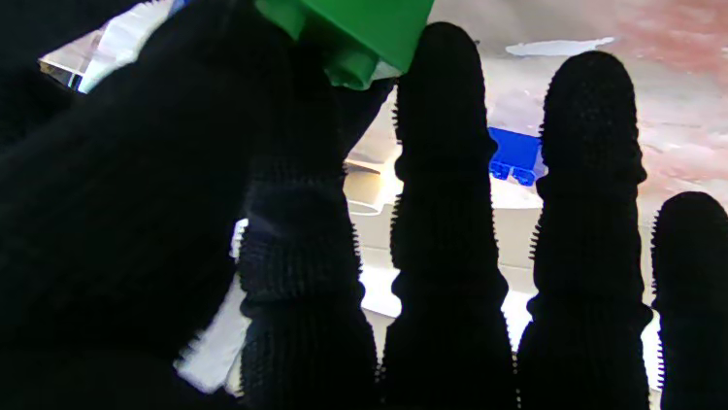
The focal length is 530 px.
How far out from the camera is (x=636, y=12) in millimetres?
128

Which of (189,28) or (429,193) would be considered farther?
(429,193)

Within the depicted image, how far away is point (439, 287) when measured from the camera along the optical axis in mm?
128

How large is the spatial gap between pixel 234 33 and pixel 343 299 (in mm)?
69

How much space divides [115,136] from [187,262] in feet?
0.055

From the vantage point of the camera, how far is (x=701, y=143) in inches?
8.05

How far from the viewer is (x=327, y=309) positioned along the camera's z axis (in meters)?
0.125

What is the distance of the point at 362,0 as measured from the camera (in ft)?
0.316

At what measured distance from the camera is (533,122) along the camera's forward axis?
0.858 feet

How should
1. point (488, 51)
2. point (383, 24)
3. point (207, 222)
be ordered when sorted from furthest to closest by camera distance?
point (488, 51) > point (383, 24) > point (207, 222)

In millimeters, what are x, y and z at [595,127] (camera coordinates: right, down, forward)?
(53, -17, 114)

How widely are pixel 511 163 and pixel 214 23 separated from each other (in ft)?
0.755

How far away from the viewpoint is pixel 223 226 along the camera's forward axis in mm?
71

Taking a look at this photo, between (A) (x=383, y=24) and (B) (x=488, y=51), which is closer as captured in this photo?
(A) (x=383, y=24)

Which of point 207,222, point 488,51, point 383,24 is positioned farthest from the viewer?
point 488,51

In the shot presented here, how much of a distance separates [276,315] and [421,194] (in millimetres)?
44

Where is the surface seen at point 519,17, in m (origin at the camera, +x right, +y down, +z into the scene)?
(0.048, -0.058, 0.155)

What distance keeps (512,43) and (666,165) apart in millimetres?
137

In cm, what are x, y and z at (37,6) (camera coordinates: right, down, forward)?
(-6.3, -3.9, 10.8)

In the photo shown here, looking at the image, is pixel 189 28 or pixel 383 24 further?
pixel 383 24

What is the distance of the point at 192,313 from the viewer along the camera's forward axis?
0.225 ft

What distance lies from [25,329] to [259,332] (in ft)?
0.231

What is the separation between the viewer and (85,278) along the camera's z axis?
60 mm
